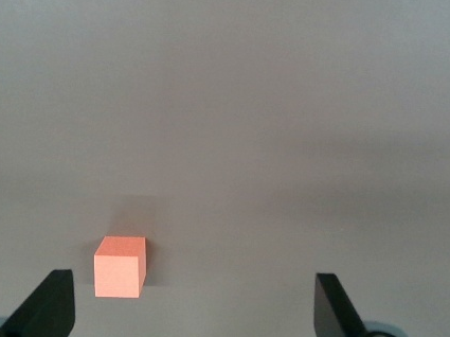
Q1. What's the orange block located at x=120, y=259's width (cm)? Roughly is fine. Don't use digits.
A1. seven centimetres

